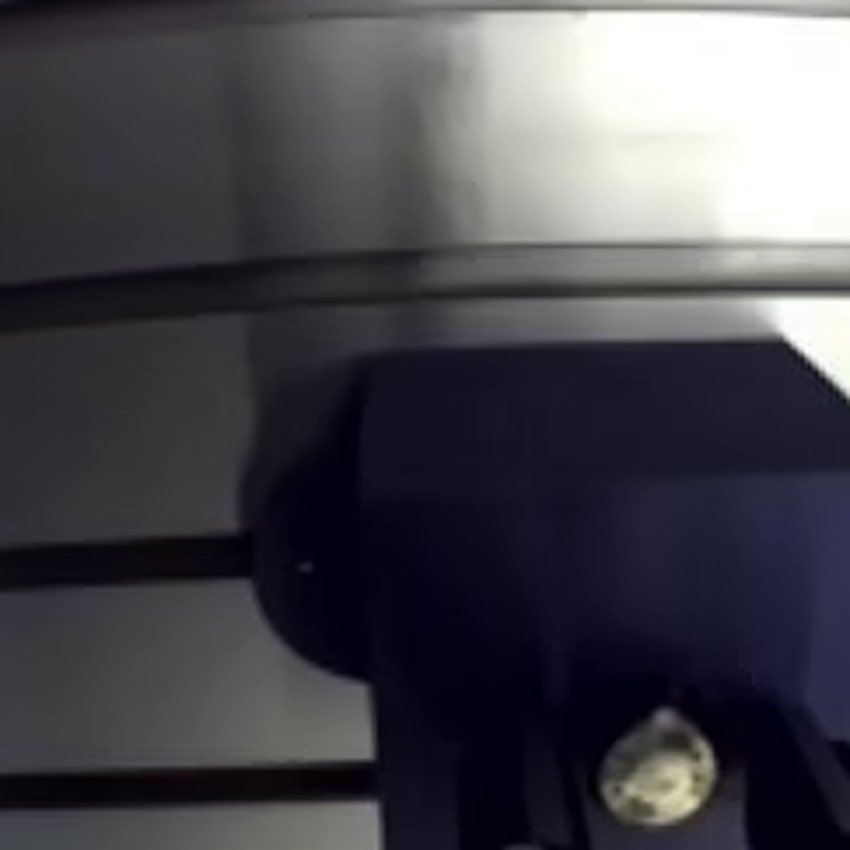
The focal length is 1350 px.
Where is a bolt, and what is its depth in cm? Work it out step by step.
Pixel: (659, 767)
Endpoints: (615, 818), (702, 731)
Span in pixels = √((702 - 615)² + (818 - 731)²) = 123 px
Actual span ≈ 1.6 cm
Distance from the camera = focal length · actual span / span in pixels = 1350 · 1.6 / 123 = 17.6 cm
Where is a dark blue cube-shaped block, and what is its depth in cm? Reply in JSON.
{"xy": [641, 505], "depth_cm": 16.9}
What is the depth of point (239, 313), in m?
0.225
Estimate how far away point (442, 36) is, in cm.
20.4
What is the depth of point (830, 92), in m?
0.209
